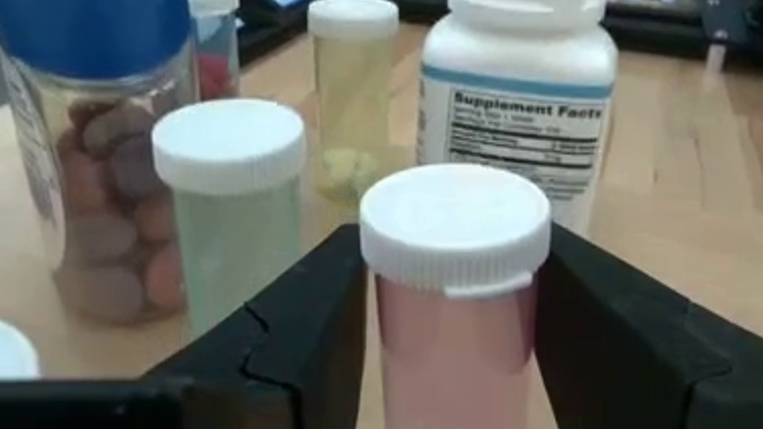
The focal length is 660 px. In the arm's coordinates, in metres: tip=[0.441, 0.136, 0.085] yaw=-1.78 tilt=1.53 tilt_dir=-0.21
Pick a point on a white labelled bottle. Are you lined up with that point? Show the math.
White labelled bottle: pixel (517, 70)
Going straight down, the gripper lands at: (441, 251)
Offset right in the picture: about 0.022 m
Offset up in the picture: about 0.059 m
Picture right, in the arm's axes = (cos(yaw), sin(yaw)) = (cos(-1.78), sin(-1.78)) = (-0.208, -0.978)
Picture up, in the arm's axes = (-sin(yaw), cos(yaw)) = (0.978, -0.208)
Move = offset right * picture right + offset up * picture up = 0.022 * (-0.208, -0.978) + 0.059 * (0.978, -0.208) = (0.053, -0.034) m
New position = tip + move = (0.441, 0.136) + (0.053, -0.034) = (0.494, 0.102) m
Length of the move = sqrt(0.053^2 + (-0.034)^2) = 0.063 m
Lined up (within 0.02 m)? 0.063 >= 0.02, so no
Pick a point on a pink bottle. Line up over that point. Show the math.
Pink bottle: pixel (452, 314)
Going straight down, the gripper lands at: (441, 251)
Offset right in the picture: about 0.000 m
Offset up in the picture: about -0.025 m
Picture right, in the arm's axes = (cos(yaw), sin(yaw)) = (cos(-1.78), sin(-1.78)) = (-0.208, -0.978)
Picture up, in the arm's axes = (-sin(yaw), cos(yaw)) = (0.978, -0.208)
Move = offset right * picture right + offset up * picture up = 0.000 * (-0.208, -0.978) + (-0.025) * (0.978, -0.208) = (-0.024, 0.005) m
New position = tip + move = (0.441, 0.136) + (-0.024, 0.005) = (0.417, 0.141) m
Length of the move = sqrt((-0.024)^2 + 0.005^2) = 0.025 m
Lined up already (within 0.02 m)? 0.025 >= 0.02, so no
